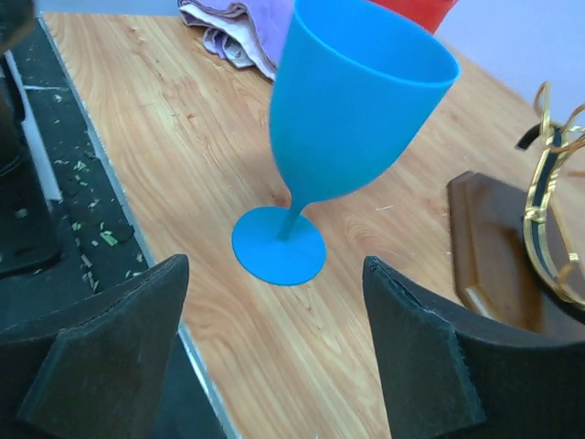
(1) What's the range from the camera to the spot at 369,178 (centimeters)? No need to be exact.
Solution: 19
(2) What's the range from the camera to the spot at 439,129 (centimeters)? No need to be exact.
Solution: 48
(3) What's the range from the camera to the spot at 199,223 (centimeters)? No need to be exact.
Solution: 27
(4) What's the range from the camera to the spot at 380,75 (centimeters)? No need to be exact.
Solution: 13
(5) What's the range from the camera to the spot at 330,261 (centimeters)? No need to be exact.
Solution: 28
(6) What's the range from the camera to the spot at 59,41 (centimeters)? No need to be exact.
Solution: 37
